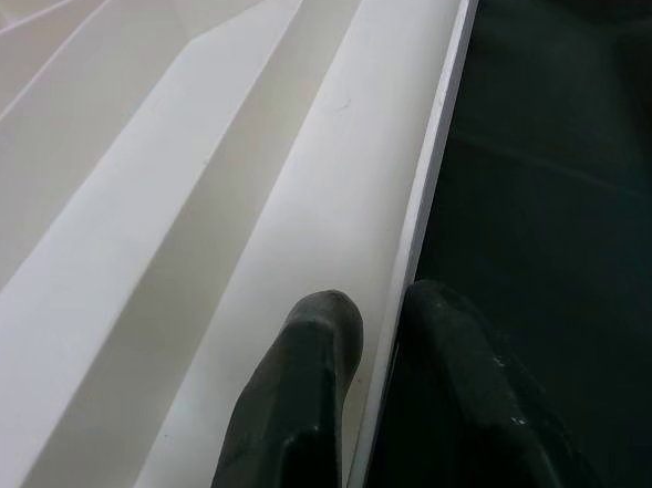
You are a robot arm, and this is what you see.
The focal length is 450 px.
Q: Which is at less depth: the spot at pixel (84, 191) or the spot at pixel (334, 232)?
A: The spot at pixel (334, 232).
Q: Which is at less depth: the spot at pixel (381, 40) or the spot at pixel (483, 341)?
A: The spot at pixel (483, 341).
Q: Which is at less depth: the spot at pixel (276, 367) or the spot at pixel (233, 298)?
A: The spot at pixel (276, 367).
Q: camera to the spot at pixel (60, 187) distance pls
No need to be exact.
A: 19cm.
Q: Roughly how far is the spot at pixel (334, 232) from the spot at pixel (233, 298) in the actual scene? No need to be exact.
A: 4cm.
